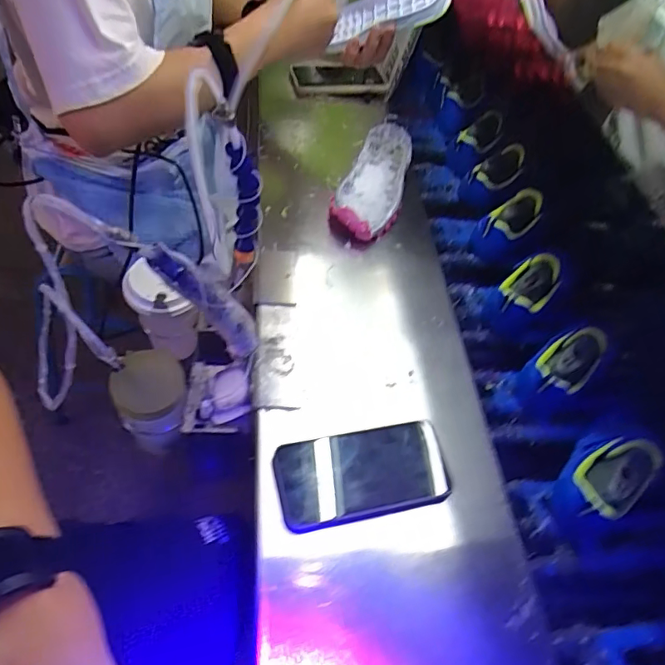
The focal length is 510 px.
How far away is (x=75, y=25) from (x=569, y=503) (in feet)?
2.245

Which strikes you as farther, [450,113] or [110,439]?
[110,439]

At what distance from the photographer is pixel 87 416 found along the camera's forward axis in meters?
1.226

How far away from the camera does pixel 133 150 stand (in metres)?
0.718

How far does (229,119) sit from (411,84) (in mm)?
629

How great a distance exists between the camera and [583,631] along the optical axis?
0.476 m

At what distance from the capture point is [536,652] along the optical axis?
1.410 feet

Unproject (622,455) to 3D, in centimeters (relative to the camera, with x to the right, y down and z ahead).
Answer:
(28.6, 12.2, 50.6)

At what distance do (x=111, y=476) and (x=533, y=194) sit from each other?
1076 millimetres

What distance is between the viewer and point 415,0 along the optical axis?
0.665 meters

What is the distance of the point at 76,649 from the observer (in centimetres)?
21.8

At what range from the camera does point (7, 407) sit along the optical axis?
30.0 centimetres

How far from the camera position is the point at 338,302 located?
0.620 metres

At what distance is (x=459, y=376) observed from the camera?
0.582 m

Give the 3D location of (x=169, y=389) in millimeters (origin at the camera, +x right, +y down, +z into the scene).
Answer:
(-171, 60, 538)

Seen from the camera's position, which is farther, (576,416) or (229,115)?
(576,416)

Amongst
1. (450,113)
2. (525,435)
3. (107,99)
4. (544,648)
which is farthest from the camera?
(450,113)

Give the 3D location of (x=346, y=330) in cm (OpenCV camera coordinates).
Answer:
(1.6, -0.2, 59.5)

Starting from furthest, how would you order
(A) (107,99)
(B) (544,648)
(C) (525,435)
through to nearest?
(C) (525,435)
(A) (107,99)
(B) (544,648)

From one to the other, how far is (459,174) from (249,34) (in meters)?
0.471

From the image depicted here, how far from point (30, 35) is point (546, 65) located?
46.10 inches

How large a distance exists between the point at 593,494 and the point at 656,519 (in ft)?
0.431

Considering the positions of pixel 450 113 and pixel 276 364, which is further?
pixel 450 113
